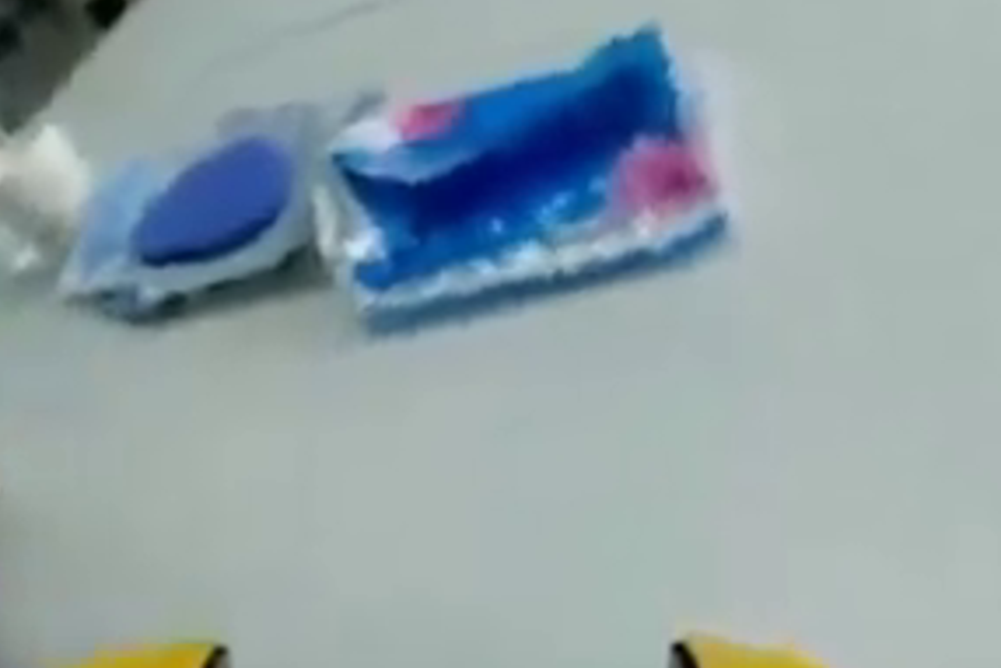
Q1. Planning a pinch grasp on the blue tissue pack seen at (554,180): how wide is it, in cm? No need to be exact. Spell it out.
A1. thirteen centimetres

Q2. How far does the camera sit from the blue tissue pack seen at (554,180), in cm? No need to be exact. Spell it out.
A2. twenty-four centimetres

